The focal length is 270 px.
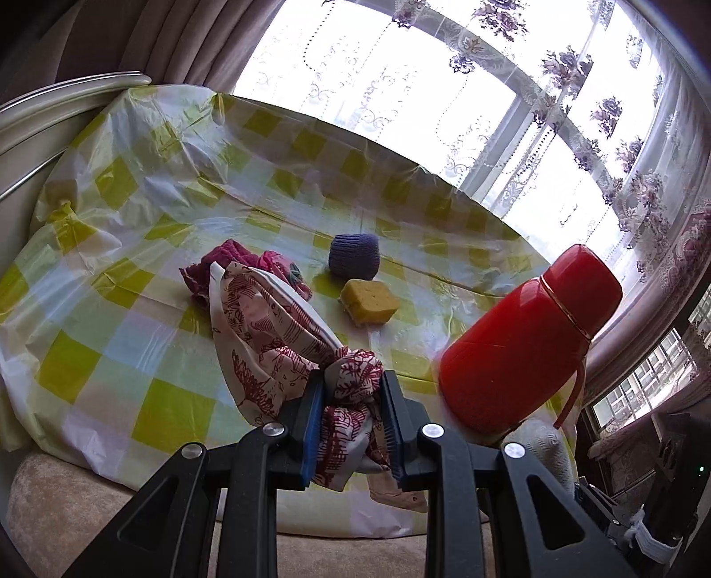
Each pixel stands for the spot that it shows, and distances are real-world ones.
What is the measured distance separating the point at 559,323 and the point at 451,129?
0.599 meters

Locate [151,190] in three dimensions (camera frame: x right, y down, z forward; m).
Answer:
(-0.269, -0.157, 0.273)

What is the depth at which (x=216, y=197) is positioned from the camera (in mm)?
369

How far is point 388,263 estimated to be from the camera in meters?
0.473

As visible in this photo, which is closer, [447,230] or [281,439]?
[281,439]

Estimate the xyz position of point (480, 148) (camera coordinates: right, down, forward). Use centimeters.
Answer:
(36.1, -43.8, 60.6)

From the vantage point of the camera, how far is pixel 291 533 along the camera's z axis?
13.4cm

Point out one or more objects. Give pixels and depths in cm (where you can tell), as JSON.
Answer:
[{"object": "bunched red-and-white patterned cloth pouch", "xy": [271, 338], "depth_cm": 10.8}, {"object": "yellow-checked tablecloth", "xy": [111, 307]}, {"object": "bright window", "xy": [422, 89]}, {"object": "yellow sponge", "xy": [369, 300], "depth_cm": 30.9}]

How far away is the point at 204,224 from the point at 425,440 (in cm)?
37.5

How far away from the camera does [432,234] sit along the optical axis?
571 mm

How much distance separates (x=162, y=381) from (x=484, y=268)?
608 mm

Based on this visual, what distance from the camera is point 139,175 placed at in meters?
0.250

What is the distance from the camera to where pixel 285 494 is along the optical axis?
0.156m

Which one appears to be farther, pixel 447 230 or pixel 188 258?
pixel 447 230

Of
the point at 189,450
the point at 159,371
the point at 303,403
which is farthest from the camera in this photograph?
the point at 159,371

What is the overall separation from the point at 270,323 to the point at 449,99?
71.0 centimetres

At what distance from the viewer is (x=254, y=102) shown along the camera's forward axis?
430 millimetres

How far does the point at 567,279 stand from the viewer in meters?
0.197
